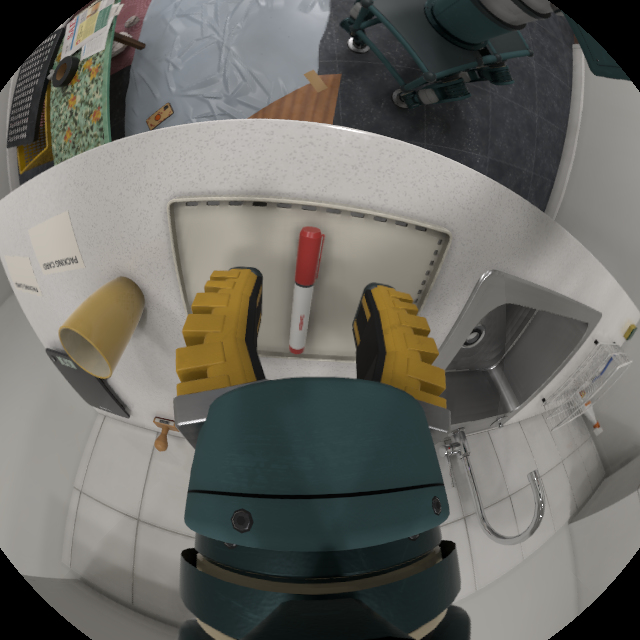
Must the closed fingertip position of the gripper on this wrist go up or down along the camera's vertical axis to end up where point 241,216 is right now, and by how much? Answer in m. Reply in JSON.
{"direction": "up", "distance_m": 0.080}

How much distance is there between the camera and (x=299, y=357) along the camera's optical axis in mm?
276

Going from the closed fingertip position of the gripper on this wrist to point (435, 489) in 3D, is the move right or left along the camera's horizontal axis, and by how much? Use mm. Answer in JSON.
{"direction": "right", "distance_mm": 27}

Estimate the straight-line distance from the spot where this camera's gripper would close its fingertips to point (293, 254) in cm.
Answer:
9.8

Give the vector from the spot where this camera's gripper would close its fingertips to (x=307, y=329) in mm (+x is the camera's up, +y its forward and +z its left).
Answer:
(-15, 138, 9)

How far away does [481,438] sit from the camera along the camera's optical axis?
0.58 metres

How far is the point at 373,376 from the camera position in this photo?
2.93 inches

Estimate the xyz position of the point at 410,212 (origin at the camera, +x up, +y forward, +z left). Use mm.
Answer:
(92, 178, -77)

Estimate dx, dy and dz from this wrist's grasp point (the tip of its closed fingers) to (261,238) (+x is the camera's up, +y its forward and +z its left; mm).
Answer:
(64, 69, 45)

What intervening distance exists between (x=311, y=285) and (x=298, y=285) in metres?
0.01

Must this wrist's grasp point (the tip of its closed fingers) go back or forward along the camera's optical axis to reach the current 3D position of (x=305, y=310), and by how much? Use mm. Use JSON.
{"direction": "forward", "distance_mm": 99}

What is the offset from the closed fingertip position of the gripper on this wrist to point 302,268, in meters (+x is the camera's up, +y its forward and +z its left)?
(0.037, 0.070, 0.010)

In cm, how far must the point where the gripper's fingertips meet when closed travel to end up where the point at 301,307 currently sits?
9.6

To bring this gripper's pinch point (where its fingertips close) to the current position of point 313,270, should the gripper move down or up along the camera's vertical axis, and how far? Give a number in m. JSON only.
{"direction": "up", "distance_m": 0.036}

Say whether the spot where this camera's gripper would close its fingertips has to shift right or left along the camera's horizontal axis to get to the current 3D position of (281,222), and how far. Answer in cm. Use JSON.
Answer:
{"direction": "left", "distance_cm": 2.7}

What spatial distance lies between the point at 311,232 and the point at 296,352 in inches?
5.20

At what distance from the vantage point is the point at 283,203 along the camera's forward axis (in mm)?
169

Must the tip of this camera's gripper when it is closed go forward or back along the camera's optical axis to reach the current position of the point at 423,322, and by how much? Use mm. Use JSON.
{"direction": "back", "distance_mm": 21}

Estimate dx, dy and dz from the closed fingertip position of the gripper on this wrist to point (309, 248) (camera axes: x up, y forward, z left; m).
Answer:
(0.050, 0.058, 0.004)

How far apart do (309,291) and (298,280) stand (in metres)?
0.01
